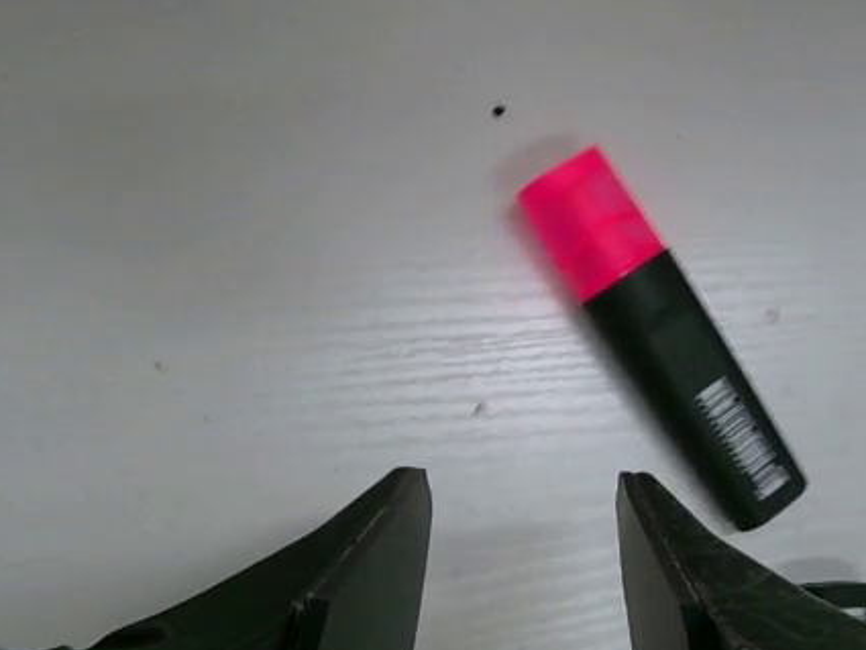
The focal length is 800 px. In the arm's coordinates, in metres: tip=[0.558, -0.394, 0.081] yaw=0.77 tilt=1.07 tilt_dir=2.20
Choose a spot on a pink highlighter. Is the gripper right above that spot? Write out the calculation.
Pink highlighter: at (630, 284)
Where the gripper would land: (478, 495)
Offset right in the image ≈ 0.034 m
Offset up in the image ≈ 0.051 m
Image right, in the arm's axes = (cos(yaw), sin(yaw)) = (cos(0.77), sin(0.77)) = (0.718, 0.696)
Image up, in the arm's axes = (-sin(yaw), cos(yaw)) = (-0.696, 0.718)
Move = offset right * image right + offset up * image up = 0.034 * (0.718, 0.696) + 0.051 * (-0.696, 0.718) = (-0.011, 0.060) m
Target = tip + move = (0.558, -0.394) + (-0.011, 0.060) = (0.547, -0.334) m
Length of the move = sqrt((-0.011)^2 + 0.060^2) = 0.061 m
Lined up (within 0.02 m)? 0.061 >= 0.02, so no
